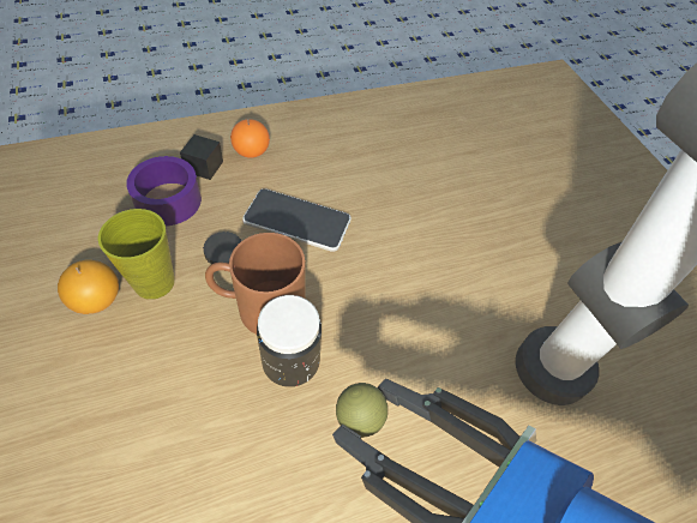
<question>How far away does the mug at (260, 272) sit from the point where this was shot?
(A) 9.6 inches (B) 19.1 inches (C) 26.9 inches (D) 13.5 inches</question>
<answer>C</answer>
<question>Which has the lower depth value, the surface at (509, 437) or the jar at (289, 340)?
(A) the surface at (509, 437) (B) the jar at (289, 340)</question>
<answer>A</answer>
<question>The mug at (260, 272) to the jar at (289, 340), how far?
(A) 12.4 inches (B) 6.5 inches</question>
<answer>B</answer>
